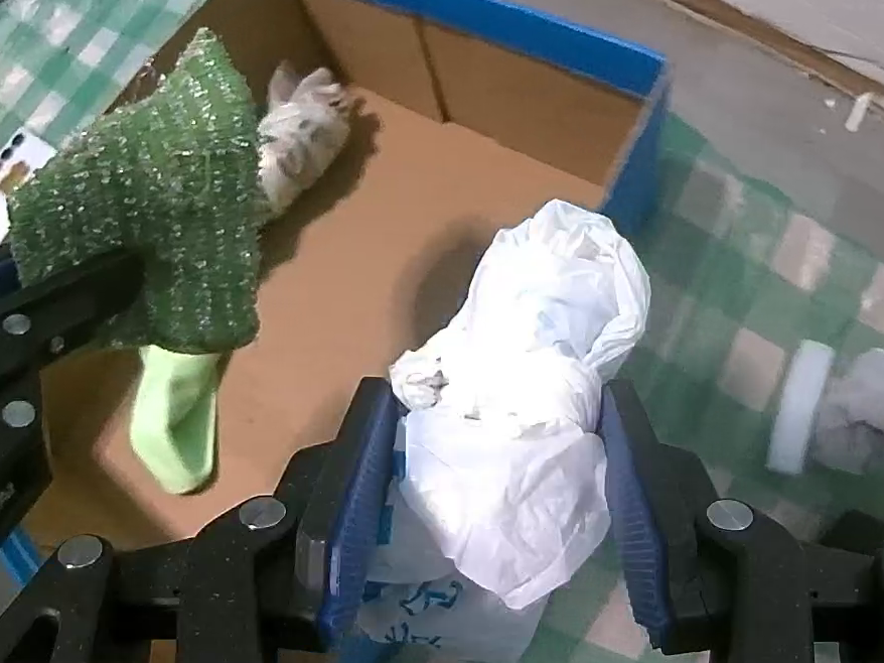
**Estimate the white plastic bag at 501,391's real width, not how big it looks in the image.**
Just about 3.9 centimetres.

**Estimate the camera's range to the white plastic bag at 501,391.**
10.6 centimetres or so.

